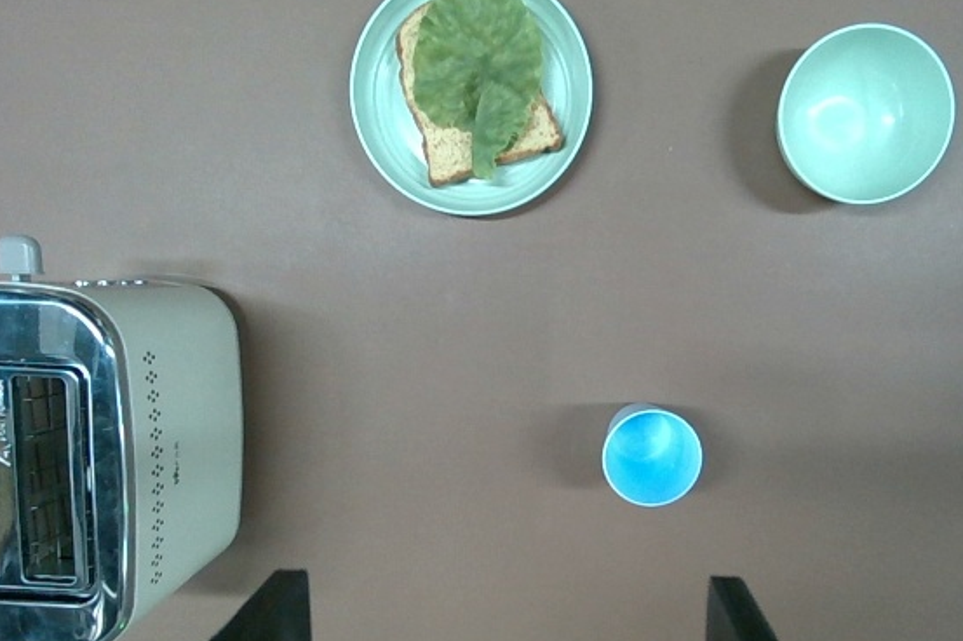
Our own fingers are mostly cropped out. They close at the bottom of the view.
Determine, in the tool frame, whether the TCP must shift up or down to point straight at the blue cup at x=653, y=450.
down
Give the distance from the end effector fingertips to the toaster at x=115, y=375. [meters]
0.385 metres
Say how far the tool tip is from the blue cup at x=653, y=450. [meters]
0.438 metres
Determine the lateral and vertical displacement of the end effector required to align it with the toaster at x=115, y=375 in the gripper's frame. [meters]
left by 0.272 metres, then up by 0.027 metres
